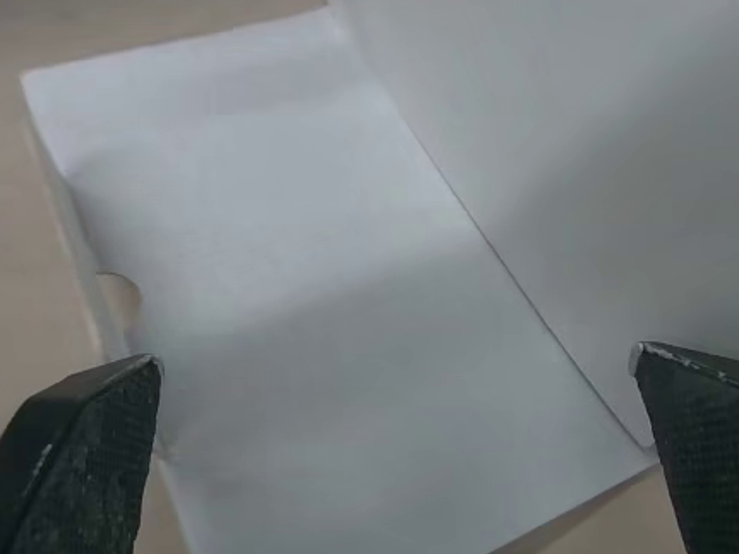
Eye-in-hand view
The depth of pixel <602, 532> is 12 cm.
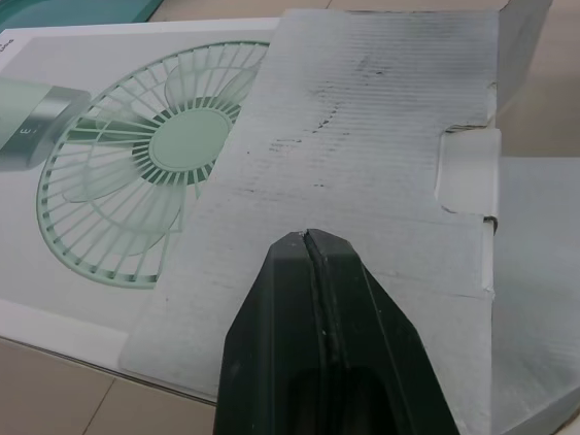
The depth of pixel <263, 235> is 11 cm.
